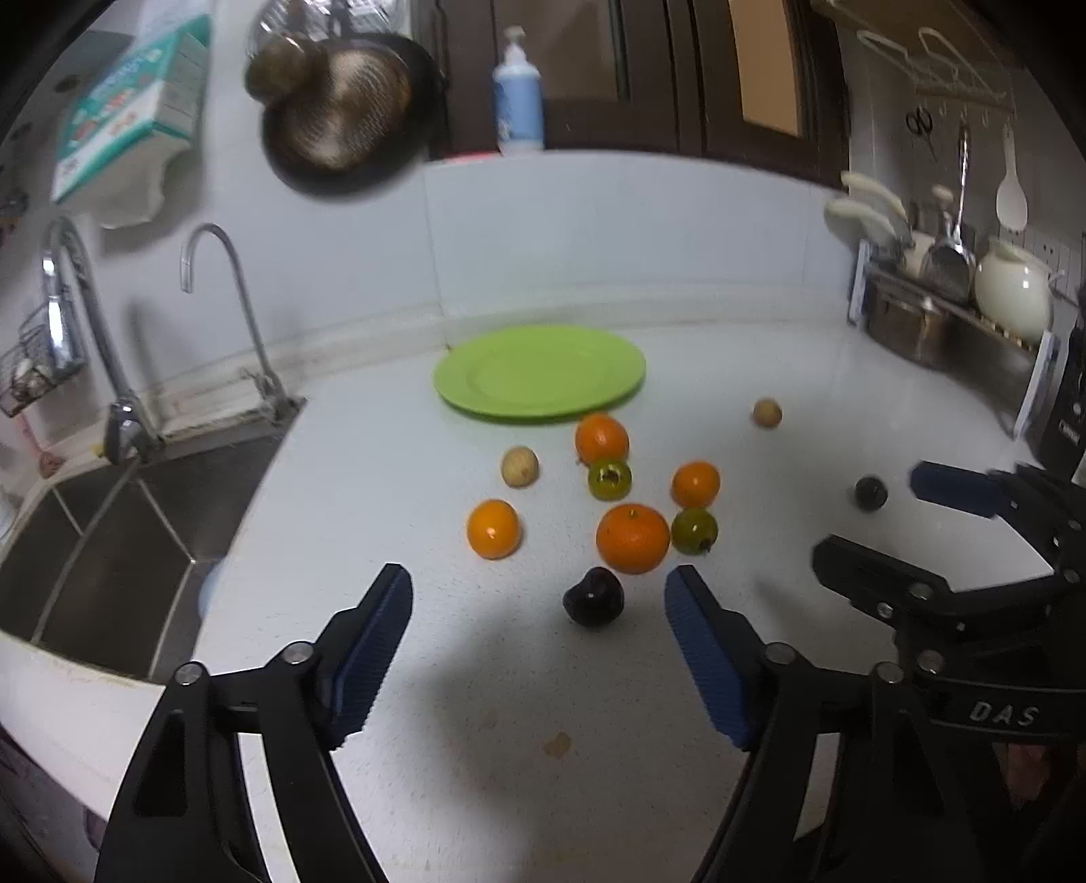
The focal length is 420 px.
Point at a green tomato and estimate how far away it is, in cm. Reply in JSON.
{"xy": [609, 476], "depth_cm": 26.8}
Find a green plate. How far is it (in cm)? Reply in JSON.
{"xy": [529, 372], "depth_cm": 43.6}
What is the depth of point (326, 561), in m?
0.247
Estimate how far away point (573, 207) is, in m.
0.455
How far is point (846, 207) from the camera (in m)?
0.435
